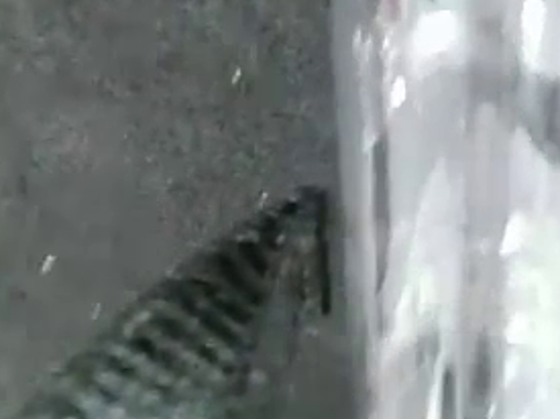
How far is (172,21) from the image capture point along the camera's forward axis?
149 mm

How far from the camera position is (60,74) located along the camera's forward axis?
0.16 meters

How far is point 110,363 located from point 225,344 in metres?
0.01

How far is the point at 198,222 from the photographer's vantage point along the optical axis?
17.8 cm

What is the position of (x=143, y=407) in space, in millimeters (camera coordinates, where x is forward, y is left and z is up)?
(98, 13, -19)

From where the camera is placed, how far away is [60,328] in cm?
20.4

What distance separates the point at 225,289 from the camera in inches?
4.44

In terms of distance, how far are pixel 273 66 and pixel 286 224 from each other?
3.7cm

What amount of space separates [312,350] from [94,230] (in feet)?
0.16

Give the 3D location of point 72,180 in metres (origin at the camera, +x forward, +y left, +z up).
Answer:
(0.177, 0.038, 0.006)

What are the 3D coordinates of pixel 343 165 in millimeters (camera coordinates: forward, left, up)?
(156, -10, 7)

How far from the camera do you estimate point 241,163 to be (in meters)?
0.17

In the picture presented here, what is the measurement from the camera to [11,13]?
0.16 metres

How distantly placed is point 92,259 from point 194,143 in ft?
0.12

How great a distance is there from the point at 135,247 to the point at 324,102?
0.174 feet

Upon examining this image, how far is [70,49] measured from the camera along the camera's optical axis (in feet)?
0.52

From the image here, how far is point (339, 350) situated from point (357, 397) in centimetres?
1.4

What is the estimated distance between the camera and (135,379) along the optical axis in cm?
10.1
